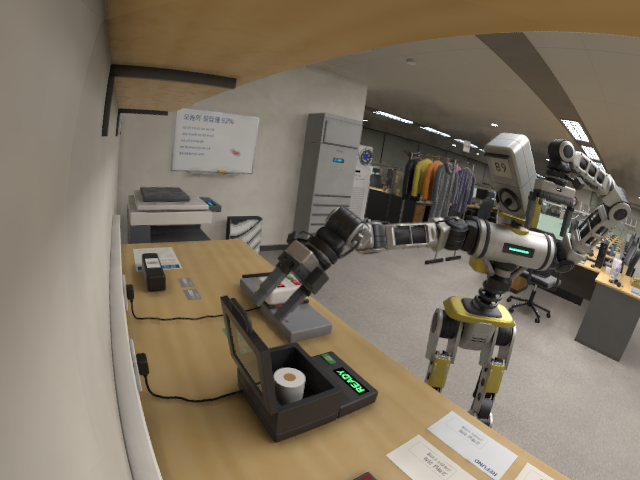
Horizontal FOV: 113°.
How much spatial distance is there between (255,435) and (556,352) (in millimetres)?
3133

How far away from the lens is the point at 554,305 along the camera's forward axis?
3609 millimetres

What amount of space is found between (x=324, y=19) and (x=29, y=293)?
0.319 metres

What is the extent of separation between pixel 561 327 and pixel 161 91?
420.1 centimetres

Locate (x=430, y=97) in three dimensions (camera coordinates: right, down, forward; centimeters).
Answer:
(167.0, -215.3, 437.0)

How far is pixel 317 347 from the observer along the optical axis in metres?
0.945

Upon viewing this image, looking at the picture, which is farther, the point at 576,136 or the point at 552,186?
the point at 576,136

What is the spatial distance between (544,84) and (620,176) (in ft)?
20.623

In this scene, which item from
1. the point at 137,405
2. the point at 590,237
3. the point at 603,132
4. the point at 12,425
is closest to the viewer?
the point at 12,425

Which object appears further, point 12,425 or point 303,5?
point 303,5

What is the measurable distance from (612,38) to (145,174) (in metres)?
4.209

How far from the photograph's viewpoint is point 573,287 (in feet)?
11.666

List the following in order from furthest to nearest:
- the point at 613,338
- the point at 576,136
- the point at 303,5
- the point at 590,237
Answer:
the point at 576,136 > the point at 613,338 > the point at 590,237 > the point at 303,5

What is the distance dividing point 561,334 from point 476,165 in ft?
48.695

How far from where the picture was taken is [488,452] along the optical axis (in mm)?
561

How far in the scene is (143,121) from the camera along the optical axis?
2902 millimetres

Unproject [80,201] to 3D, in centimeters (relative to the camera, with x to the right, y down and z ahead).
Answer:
(-24.3, -3.9, 26.4)

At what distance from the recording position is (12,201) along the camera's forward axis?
0.079m

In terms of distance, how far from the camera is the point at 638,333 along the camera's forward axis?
2.809 m

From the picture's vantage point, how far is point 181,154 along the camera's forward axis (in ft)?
10.650

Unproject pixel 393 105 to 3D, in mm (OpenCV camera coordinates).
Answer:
(1395, -2554, 5674)

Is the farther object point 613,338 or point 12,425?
point 613,338

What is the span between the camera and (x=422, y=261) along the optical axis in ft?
15.775
